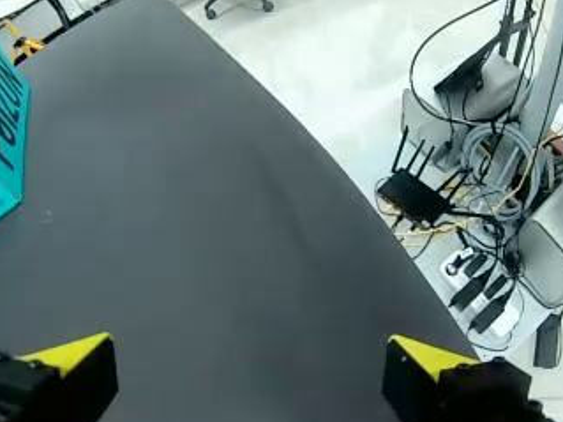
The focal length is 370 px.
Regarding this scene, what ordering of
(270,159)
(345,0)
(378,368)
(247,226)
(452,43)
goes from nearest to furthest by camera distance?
(378,368)
(247,226)
(270,159)
(452,43)
(345,0)

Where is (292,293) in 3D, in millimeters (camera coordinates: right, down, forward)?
(10, 76, 337)

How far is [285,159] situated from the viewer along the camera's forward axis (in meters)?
0.423

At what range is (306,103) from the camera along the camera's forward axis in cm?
159.1

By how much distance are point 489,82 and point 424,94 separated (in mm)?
247

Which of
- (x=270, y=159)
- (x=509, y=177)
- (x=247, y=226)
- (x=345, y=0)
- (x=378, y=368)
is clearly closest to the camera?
(x=378, y=368)

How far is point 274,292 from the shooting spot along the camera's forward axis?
340 mm

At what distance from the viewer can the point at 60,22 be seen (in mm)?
2563

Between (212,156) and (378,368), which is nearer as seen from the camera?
(378,368)

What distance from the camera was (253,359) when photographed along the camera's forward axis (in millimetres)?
310

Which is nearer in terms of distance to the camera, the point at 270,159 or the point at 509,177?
the point at 270,159

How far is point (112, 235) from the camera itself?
16.12 inches

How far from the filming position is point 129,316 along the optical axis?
35.0 cm

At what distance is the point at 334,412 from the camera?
0.274 metres

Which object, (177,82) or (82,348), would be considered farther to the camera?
(177,82)

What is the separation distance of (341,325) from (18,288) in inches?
15.91

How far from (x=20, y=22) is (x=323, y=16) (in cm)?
258.7

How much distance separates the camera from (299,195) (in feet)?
1.292

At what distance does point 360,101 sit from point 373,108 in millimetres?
68

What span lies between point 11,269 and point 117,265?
19.0 cm

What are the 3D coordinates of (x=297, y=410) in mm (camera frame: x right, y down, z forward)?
(17, 166, 280)

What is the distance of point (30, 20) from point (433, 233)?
134.71 inches

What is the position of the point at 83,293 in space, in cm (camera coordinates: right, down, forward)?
(-22.3, 9.5, 37.3)
